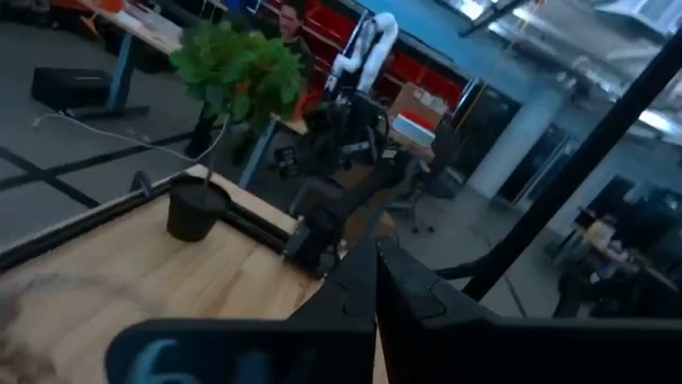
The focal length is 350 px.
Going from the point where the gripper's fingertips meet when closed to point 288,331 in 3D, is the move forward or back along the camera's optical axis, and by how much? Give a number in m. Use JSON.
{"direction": "back", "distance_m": 0.076}

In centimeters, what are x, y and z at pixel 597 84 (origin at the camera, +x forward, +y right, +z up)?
(472.9, 352.5, 153.0)

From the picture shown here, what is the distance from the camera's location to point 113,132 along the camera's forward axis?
2.54 metres

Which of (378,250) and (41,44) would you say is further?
(41,44)

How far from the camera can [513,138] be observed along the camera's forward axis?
502.1 centimetres

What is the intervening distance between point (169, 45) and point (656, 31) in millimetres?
4468

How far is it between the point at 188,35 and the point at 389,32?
6.314 feet

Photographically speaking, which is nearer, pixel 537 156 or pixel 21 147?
pixel 21 147

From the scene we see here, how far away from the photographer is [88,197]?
6.152 ft

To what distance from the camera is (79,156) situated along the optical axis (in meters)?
2.12

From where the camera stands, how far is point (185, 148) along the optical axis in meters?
2.90

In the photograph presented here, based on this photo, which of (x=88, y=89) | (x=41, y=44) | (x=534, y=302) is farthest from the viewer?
(x=534, y=302)

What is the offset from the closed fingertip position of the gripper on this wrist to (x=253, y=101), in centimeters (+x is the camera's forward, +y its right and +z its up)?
(46.5, -16.0, 17.5)

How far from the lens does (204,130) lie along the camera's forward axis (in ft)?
9.88

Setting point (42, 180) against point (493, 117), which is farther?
point (493, 117)

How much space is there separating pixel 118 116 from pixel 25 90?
57.1 centimetres

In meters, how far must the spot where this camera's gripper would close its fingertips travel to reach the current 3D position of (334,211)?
0.69

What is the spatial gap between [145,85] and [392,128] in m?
2.77

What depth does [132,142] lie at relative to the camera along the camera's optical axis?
2558 mm

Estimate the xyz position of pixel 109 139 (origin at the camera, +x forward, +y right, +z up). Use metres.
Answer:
(2.450, -1.676, 0.402)

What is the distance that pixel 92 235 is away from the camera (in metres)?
0.60

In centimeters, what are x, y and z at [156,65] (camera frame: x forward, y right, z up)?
(397.3, -217.1, 150.5)

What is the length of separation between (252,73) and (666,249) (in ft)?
18.96

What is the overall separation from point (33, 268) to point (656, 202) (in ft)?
20.17

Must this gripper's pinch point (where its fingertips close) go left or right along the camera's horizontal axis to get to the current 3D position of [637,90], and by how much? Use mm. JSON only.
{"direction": "right", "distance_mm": 509}

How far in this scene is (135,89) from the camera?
339.4 centimetres

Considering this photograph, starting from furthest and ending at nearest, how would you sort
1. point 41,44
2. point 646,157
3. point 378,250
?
point 646,157 → point 41,44 → point 378,250
